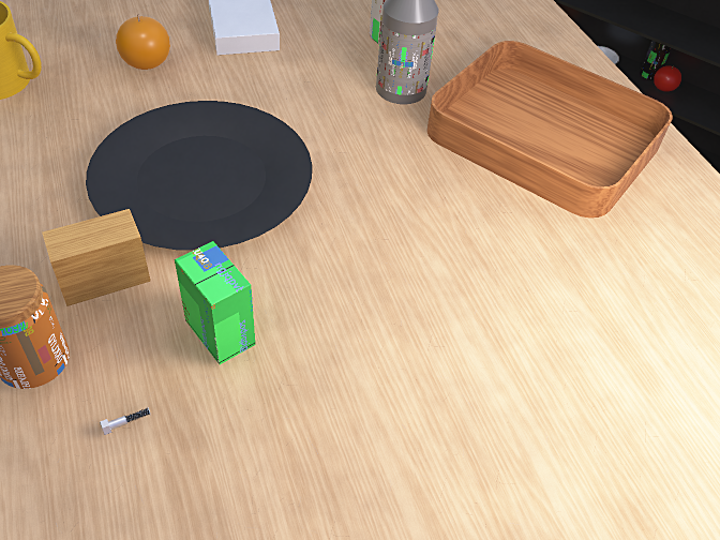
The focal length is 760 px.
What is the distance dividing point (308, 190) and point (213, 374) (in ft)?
0.839

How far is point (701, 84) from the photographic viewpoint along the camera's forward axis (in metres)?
2.320

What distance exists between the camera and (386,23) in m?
0.946

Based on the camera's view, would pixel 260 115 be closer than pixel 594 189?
No

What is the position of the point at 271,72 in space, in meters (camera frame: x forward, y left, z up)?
(1.048, 0.122, 0.272)

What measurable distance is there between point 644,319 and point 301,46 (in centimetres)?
60.8

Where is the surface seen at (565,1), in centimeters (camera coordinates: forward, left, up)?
(224.1, -60.0, 78.6)

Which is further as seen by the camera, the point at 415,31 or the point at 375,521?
the point at 415,31

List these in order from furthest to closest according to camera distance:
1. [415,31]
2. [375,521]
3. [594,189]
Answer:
[415,31] → [594,189] → [375,521]

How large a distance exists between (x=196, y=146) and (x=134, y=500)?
454 millimetres

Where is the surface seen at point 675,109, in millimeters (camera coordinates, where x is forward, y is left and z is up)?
(2245, -923, 469)

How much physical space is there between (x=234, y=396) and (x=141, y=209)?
0.266 meters

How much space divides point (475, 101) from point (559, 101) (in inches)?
4.59

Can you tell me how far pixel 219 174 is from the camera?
2.955 feet

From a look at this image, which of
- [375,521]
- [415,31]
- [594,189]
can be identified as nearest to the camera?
[375,521]

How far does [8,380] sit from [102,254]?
0.143m

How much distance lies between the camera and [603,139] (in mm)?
988

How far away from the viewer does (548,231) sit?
0.876 m

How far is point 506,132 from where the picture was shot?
0.986m

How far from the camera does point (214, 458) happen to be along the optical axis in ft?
2.187

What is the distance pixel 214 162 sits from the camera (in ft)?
2.998

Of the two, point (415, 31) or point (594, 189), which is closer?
point (594, 189)

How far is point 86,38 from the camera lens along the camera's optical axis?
1.076 m
